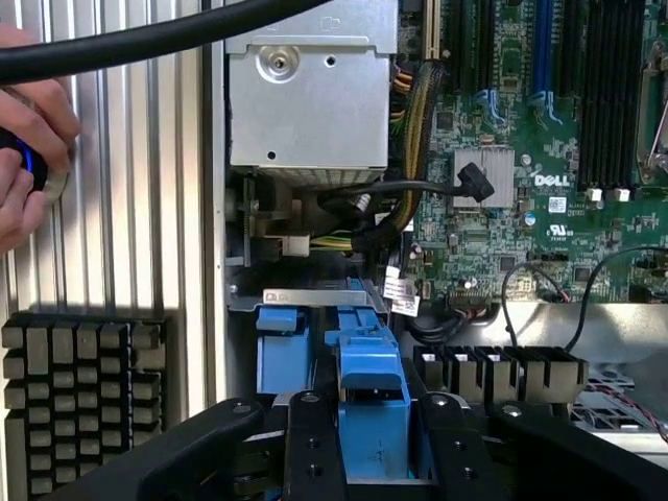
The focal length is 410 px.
1. Give me the depth of the disk @ column 371, row 382. A rough figure will do. Spell it out.
one hundred fifteen millimetres
2. From this vantage point, how far off is the point at column 351, row 339? A rough figure will do. Spell it out.
one hundred thirty-six millimetres
3. Assess if the point at column 330, row 118 is at a larger distance from the camera than the point at column 350, row 384. (Y/N)
Y
4. Estimate the distance from the camera to the point at column 135, row 136. A rough figure will do. Spell it out.
three hundred twenty-eight millimetres
5. Work out whether the point at column 375, row 350 or the point at column 517, row 253 is the more distant one.
the point at column 517, row 253
